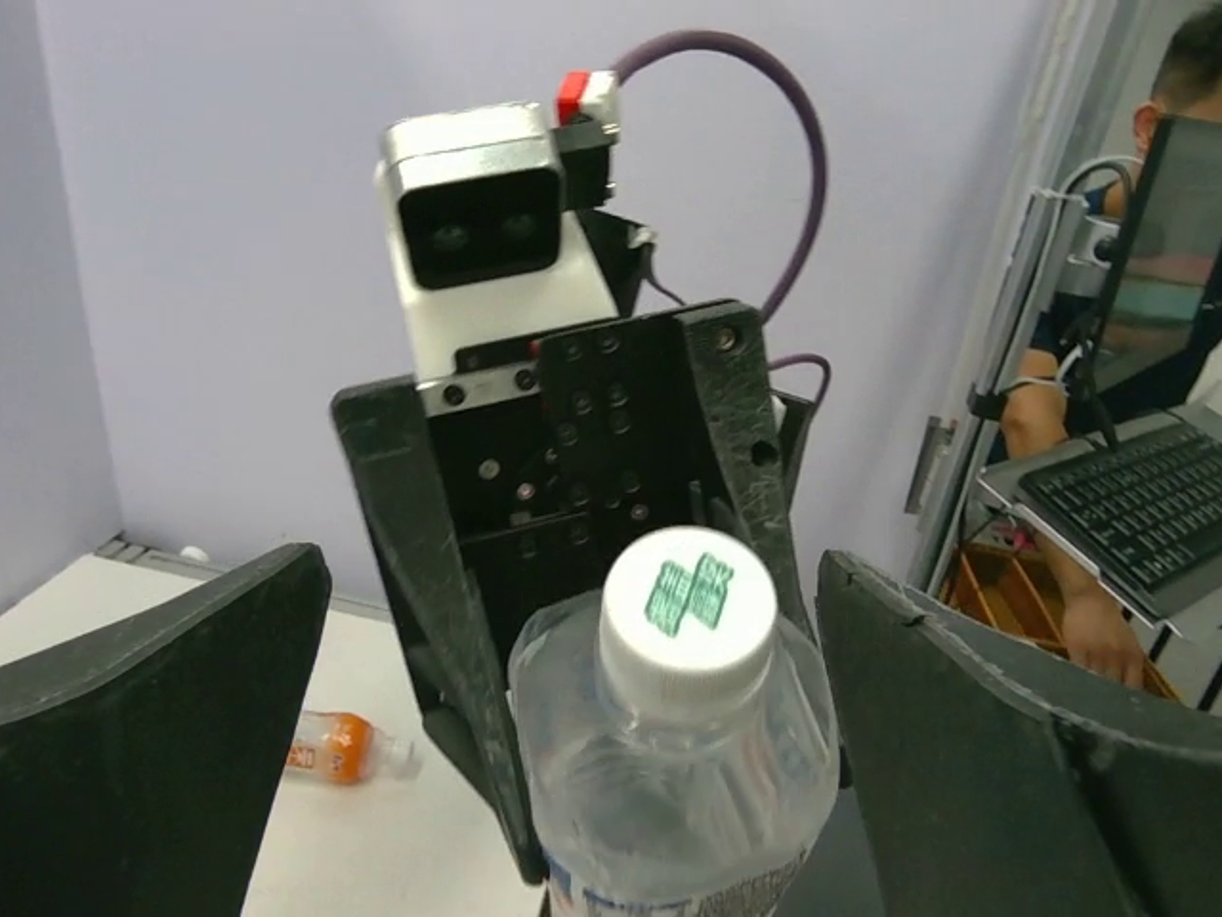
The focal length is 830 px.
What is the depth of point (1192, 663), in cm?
176.9
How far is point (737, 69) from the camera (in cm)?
78.9
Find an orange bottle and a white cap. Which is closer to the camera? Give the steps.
Orange bottle: at (346, 749), depth ≈ 78.5 cm
White cap: at (688, 593), depth ≈ 13.9 cm
Comparison: 13.9 < 78.5
Closer to the camera: white cap
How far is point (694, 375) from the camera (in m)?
0.221
